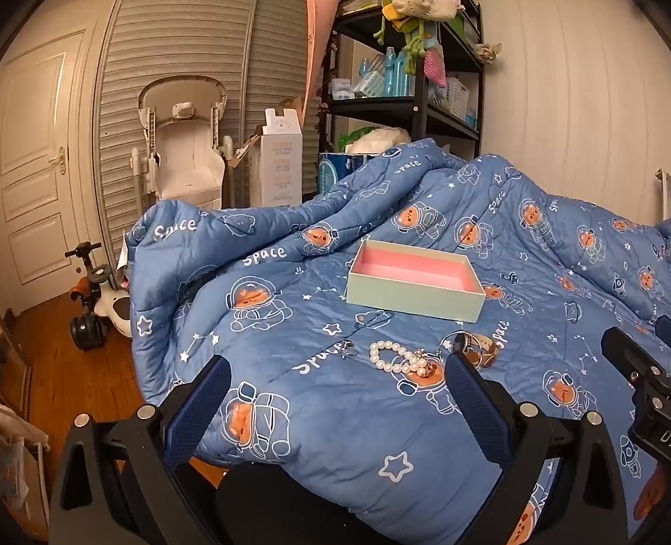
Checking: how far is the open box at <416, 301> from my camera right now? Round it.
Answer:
36 cm
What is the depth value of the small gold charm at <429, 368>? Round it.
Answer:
27 cm
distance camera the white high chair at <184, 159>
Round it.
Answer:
115 cm
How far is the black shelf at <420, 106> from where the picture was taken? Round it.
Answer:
74 cm
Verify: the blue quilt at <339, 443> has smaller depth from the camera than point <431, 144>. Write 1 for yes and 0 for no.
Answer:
1
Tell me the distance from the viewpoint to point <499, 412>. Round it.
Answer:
6 cm
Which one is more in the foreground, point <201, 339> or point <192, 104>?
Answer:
point <201, 339>
